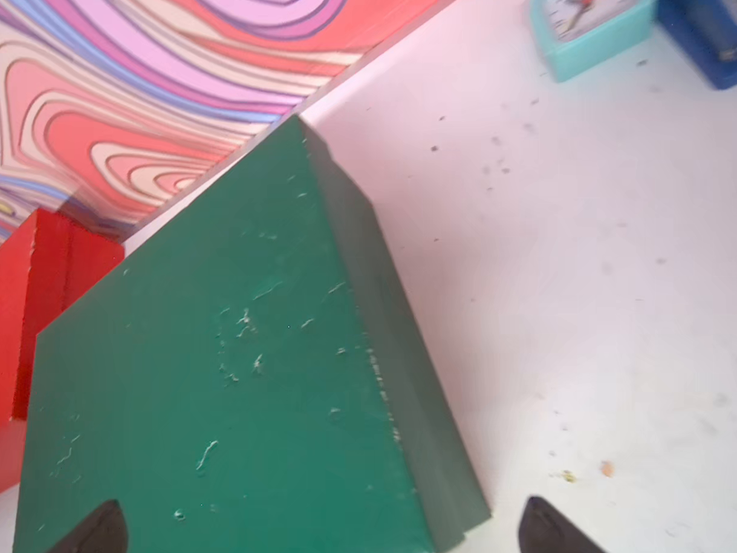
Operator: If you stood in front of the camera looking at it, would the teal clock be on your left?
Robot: Yes
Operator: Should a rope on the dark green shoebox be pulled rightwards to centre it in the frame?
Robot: Yes
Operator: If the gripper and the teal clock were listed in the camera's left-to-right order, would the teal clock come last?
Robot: Yes
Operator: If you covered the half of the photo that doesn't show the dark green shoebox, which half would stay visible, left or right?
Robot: Left
